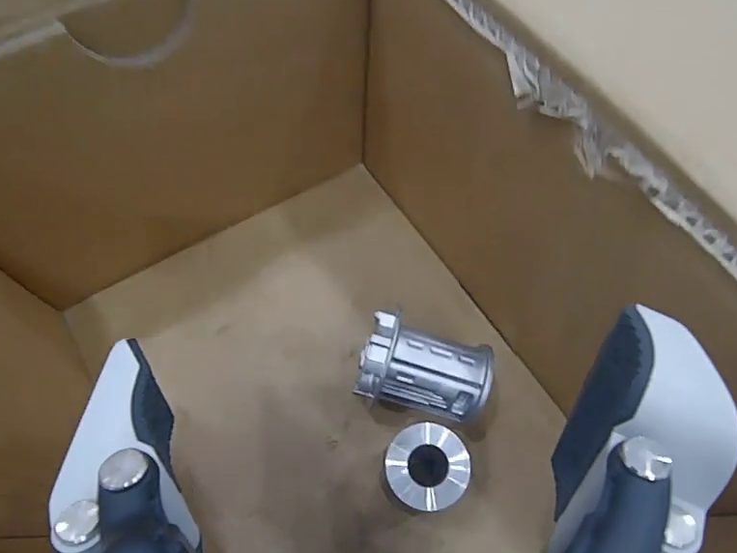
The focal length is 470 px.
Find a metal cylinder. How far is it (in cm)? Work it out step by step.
Location: (411, 367)
Endpoints: (363, 349), (492, 384)
Span in the image = sqrt((492 - 363)^2 + (384 - 349)^2) = 134 px
Real span ≈ 6.5 cm
Distance from the camera = focal length * real span / span in the image = 470 * 6.5 / 134 = 22.8 cm
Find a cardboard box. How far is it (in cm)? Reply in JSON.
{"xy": [123, 67], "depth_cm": 18.4}
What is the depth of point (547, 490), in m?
0.251
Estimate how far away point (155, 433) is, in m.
0.093
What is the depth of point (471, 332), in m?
0.285
